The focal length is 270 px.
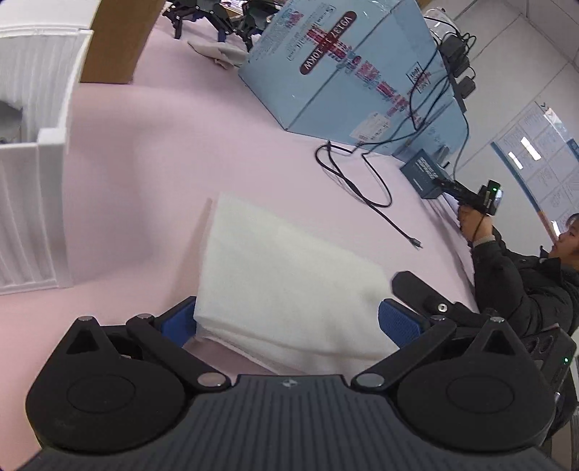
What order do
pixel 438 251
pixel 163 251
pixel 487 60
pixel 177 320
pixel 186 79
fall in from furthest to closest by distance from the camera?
1. pixel 487 60
2. pixel 438 251
3. pixel 186 79
4. pixel 163 251
5. pixel 177 320

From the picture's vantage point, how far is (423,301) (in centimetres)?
15.3

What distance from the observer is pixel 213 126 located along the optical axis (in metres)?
0.272

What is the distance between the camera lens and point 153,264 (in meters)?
0.148

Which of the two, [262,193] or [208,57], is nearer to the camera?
[262,193]

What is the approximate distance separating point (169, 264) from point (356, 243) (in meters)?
0.216

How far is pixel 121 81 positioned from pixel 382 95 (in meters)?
0.409

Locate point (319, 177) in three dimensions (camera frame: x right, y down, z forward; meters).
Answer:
(0.038, -0.078, 0.350)

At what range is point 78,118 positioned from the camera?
161 mm

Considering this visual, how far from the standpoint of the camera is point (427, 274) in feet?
1.308

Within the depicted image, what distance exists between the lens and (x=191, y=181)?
0.206 m

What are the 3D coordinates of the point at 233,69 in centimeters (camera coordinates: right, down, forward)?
(-10.2, -30.4, 41.9)

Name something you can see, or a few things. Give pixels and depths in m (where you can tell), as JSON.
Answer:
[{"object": "black cable", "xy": [353, 187]}, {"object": "person", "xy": [522, 275]}, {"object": "pink tabletop", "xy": [152, 173], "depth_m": 0.185}, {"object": "folded white cloth", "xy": [289, 275], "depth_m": 0.196}, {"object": "white ribbed container", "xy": [33, 202]}, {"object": "large light-blue carton", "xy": [347, 69], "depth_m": 0.309}]

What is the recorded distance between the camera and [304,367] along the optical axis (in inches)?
6.05

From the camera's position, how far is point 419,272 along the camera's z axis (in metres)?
0.381

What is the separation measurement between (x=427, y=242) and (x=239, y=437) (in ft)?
1.734

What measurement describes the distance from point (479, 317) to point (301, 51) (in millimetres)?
376

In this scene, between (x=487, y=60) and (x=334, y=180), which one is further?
(x=487, y=60)
